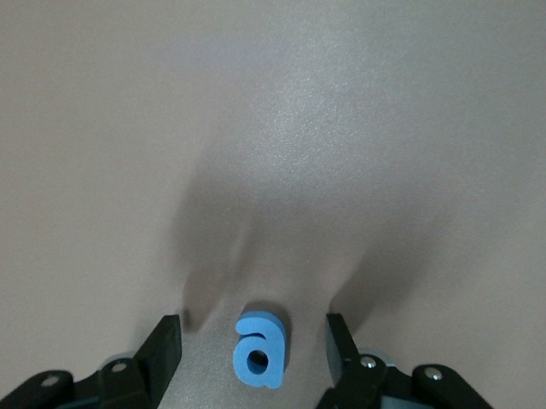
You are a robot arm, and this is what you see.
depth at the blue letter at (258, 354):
15.6 cm
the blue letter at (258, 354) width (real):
2.2 cm
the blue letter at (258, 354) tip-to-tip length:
3.5 cm
